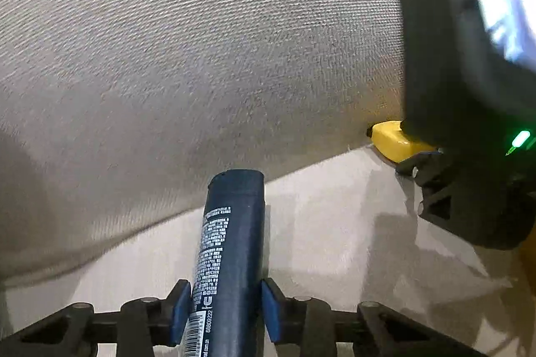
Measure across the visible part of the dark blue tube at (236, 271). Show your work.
Physical size ≈ 3.1 cm
Opposite edges: (195, 268), (261, 274)
Size in the image = √((261 − 195)² + (274 − 268)²) = 66 px
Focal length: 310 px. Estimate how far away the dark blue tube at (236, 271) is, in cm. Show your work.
Depth = focal length × physical size / size in the image = 310 × 3.1 / 66 = 14.6 cm
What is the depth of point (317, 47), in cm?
16.7
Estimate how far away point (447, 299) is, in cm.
14.2
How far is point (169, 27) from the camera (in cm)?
13.9
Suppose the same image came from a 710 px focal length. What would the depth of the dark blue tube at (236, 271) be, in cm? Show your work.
Depth = focal length × physical size / size in the image = 710 × 3.1 / 66 = 33.3 cm
